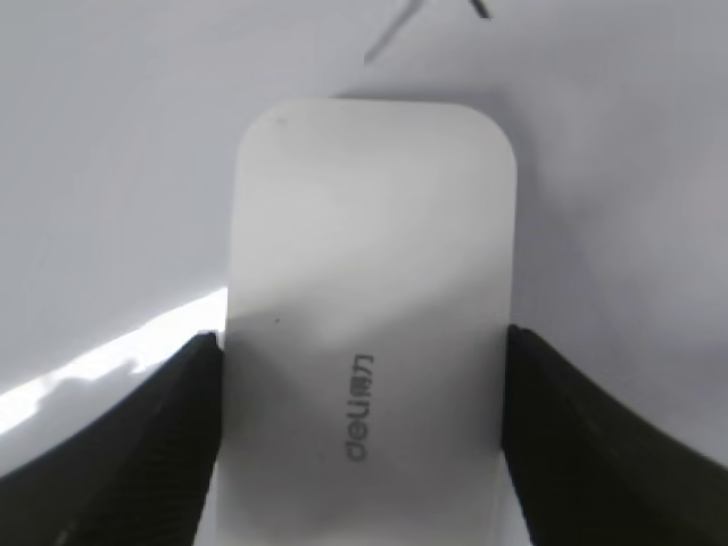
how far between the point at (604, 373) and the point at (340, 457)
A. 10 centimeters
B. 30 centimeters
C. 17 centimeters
A

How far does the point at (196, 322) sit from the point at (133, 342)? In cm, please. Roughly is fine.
2 centimeters

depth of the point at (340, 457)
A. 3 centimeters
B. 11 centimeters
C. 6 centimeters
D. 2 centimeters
B

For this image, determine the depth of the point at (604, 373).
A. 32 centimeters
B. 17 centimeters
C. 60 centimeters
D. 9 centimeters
B

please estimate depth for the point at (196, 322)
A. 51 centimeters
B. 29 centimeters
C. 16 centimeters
C

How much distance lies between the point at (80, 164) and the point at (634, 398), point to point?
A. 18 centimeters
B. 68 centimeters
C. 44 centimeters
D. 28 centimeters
A

